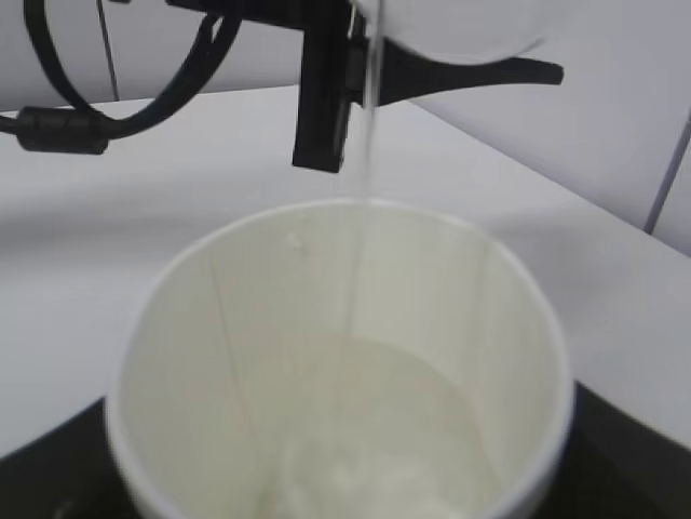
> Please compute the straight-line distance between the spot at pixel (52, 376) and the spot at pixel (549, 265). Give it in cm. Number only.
28.0
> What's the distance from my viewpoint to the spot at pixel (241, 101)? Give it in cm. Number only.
65.6
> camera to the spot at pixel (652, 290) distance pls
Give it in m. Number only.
0.310
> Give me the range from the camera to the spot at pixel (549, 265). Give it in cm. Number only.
33.2
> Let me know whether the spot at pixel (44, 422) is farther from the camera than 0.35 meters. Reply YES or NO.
NO
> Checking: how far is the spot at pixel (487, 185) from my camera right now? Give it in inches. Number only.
17.2
